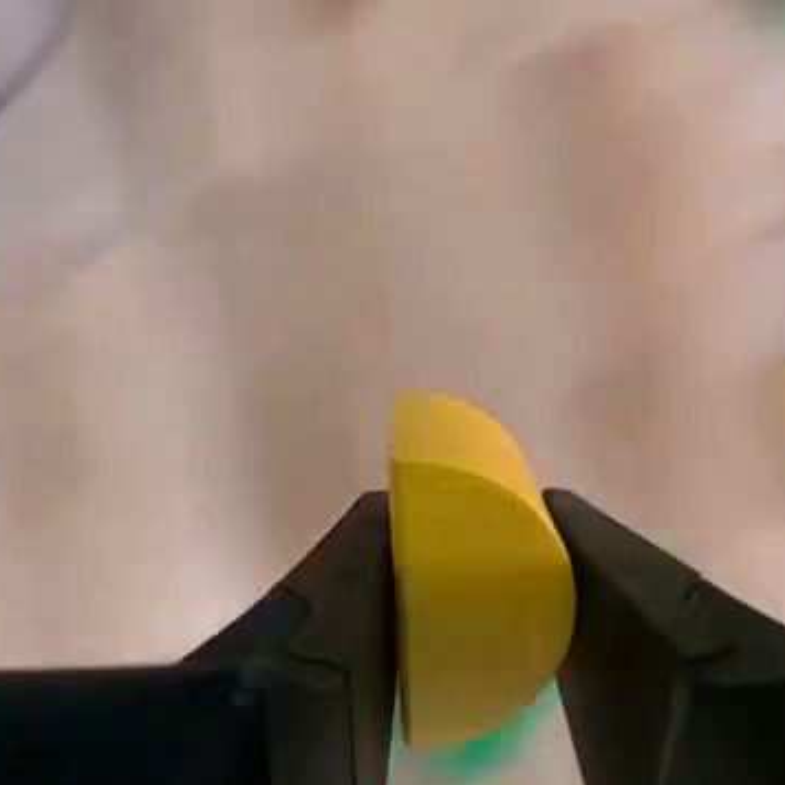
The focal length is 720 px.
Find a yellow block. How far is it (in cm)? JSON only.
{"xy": [475, 550], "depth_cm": 8.1}
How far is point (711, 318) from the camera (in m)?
0.258
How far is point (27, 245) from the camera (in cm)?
22.3
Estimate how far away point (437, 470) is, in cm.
8.4
